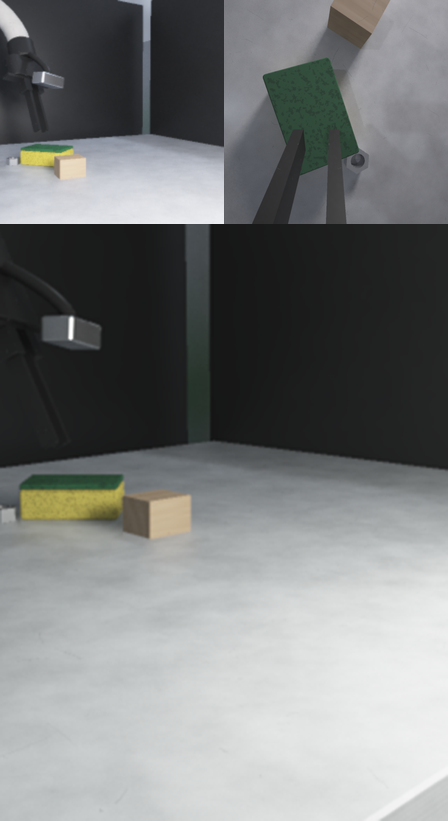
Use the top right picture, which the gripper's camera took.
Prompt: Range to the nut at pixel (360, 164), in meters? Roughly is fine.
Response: 0.17

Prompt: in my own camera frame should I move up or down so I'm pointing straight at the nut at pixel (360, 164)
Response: down

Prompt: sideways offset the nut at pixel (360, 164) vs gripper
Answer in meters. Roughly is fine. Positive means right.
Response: 0.04

